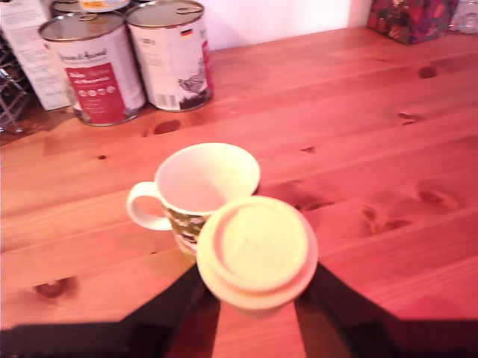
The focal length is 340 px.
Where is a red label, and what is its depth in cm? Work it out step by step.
Pixel: (93, 70)
Edges: (88, 68), (107, 123)
Size in the image = √((107 - 88)² + (123 - 68)²) = 58 px
True size ≈ 7.7 cm
Depth = focal length × true size / size in the image = 340 × 7.7 / 58 = 45.1 cm
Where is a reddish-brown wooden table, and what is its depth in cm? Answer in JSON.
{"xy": [388, 149], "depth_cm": 39.9}
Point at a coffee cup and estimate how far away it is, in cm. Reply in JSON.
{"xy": [225, 153], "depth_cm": 26.5}
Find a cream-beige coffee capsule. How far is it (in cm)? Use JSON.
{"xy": [258, 250], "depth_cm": 9.4}
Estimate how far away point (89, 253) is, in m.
0.312
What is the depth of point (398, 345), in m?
0.053
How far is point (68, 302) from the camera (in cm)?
27.7
